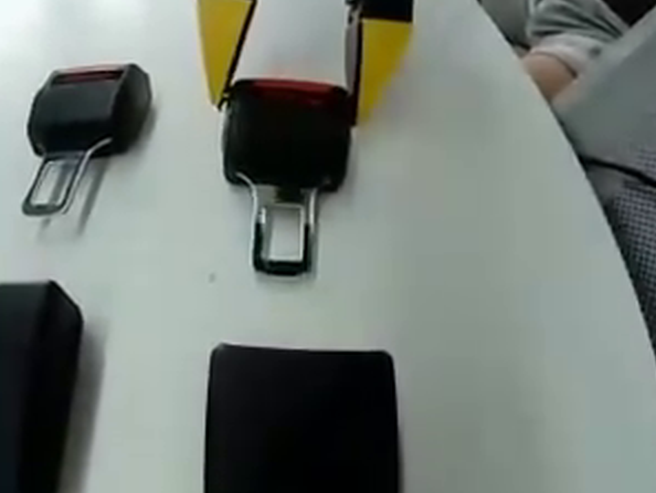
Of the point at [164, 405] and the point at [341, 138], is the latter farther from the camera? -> Yep.
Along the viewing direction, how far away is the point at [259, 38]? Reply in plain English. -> About 26.0 cm from the camera.
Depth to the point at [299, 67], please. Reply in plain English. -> It's 24.5 cm away.
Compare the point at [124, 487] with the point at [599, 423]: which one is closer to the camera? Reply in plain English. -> Pretty sure it's the point at [124, 487].
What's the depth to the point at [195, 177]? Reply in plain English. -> 18.8 cm or so.
